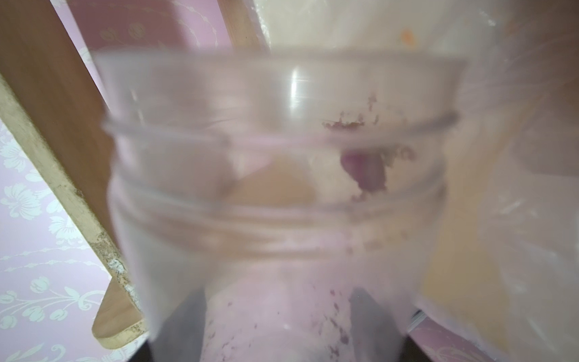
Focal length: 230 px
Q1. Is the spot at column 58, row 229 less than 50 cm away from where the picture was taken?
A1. yes

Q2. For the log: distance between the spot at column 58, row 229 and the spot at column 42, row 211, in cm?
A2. 3.3 cm

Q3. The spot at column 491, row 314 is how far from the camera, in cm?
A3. 7.7 cm

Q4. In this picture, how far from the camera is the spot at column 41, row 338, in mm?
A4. 350 mm

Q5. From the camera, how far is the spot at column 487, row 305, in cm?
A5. 7.9 cm

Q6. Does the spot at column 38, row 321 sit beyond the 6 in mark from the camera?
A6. yes

